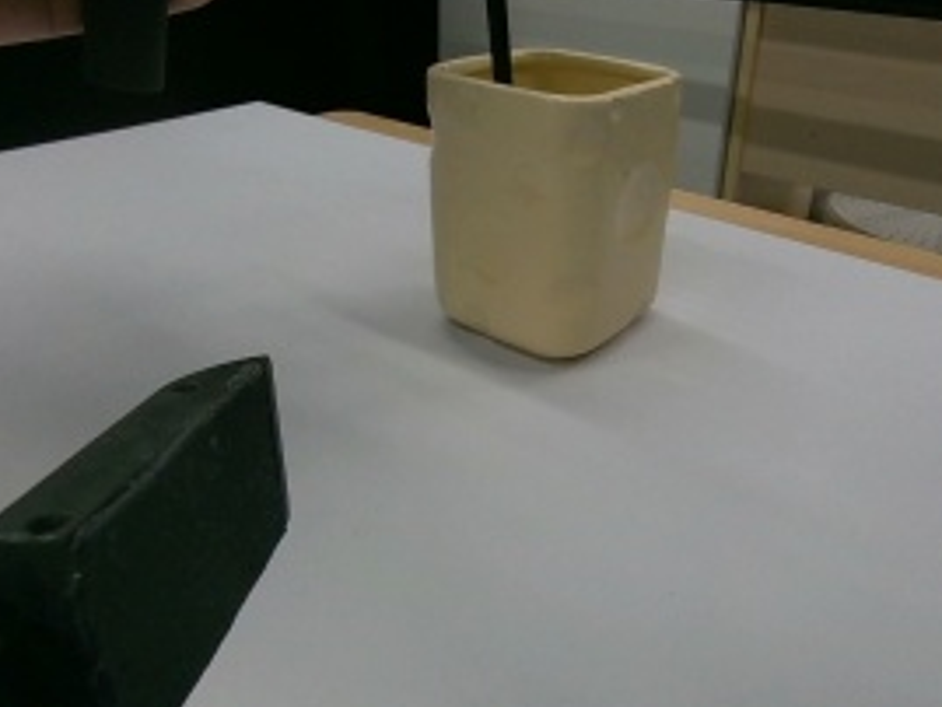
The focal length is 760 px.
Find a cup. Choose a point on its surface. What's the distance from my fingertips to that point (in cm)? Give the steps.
Where the fingertips would meet: pixel (618, 383), depth ≈ 11.2 cm
Cup: pixel (551, 145), depth ≈ 26.5 cm
Forward = object depth − fingertip depth = 26.5 − 11.2 = 15.3 cm
Right of the fingertips ≈ -1.1 cm
Down from the fingertips ≈ -7.4 cm
Straight-line distance = √(forward² + right² + down²) = √(15.3² + (-1.1)² + (-7.4)²) = 17.0 cm
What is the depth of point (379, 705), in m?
0.179
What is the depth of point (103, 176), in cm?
50.2
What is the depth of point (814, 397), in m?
0.300
